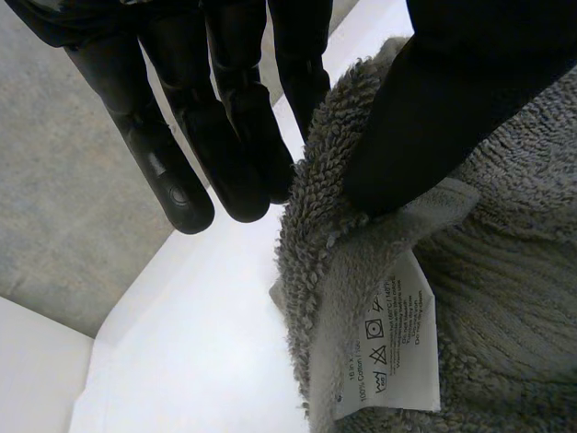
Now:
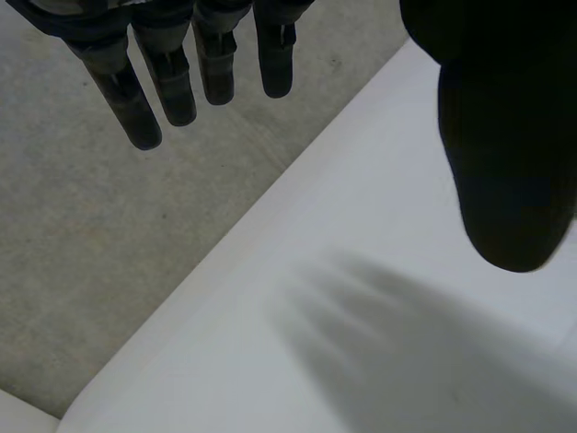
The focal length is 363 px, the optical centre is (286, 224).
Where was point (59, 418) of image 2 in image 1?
[93, 337]
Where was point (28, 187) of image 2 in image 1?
[27, 100]
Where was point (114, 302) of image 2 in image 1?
[132, 222]
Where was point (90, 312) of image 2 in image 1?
[109, 233]
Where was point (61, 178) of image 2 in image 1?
[60, 89]
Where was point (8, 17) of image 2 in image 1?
out of view
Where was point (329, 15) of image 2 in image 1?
out of view
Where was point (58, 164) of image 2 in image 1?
[55, 73]
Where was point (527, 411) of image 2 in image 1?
out of view
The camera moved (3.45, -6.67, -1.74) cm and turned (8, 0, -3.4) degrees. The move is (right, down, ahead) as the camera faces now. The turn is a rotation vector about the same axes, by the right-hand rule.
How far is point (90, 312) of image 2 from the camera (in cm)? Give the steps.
Same point in image 1: (109, 233)
Lens distortion: small
With the camera's turn undone = (109, 233) rotated by (-8, 0, 3.4) degrees = (105, 273)
Shift in y = 273 − 312 = -39 px
Pixels from centre = 273 − 224 = 49 px
Depth = (focal length × move down − pixels from centre × move ahead) ÷ shift = (363 × (-6.67) − 49 × (-1.74)) ÷ (-39) = (-2421.21 − (-85.26)) ÷ (-39) = -2335.95 ÷ (-39) = 59.9 cm
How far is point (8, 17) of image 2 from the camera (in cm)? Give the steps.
Same point in image 1: out of view, so can't triangulate
Depth by eye ≈ 49.7 cm
